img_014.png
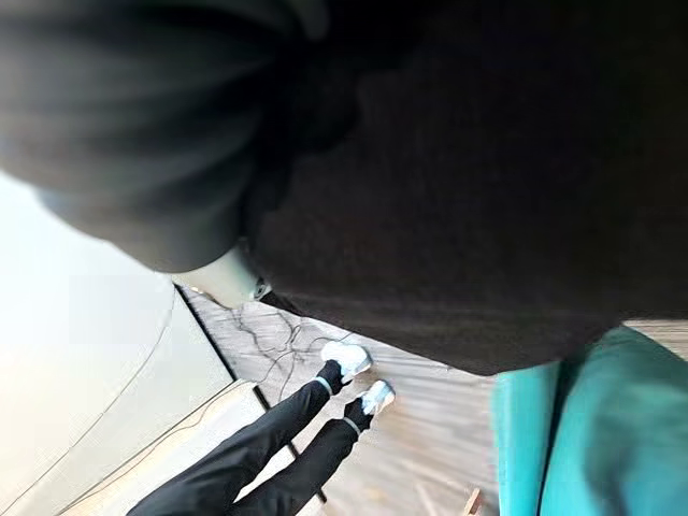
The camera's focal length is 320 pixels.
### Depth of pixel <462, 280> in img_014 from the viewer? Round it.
Looks like 9 cm.

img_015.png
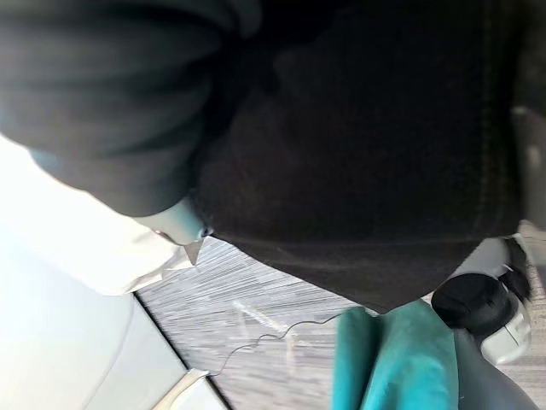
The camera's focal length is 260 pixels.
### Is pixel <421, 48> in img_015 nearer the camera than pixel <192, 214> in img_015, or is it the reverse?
It looks like pixel <421, 48> in img_015 is nearer.

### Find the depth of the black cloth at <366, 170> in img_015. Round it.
The black cloth at <366, 170> in img_015 sits about 9 cm away.

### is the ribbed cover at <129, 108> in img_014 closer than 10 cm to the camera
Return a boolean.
true

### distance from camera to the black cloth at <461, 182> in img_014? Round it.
Looks like 8 cm.

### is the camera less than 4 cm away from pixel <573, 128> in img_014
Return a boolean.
false

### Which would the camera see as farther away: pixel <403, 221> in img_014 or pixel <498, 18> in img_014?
Pixel <403, 221> in img_014, I'd say.

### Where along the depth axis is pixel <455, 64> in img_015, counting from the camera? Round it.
7 cm from the camera.

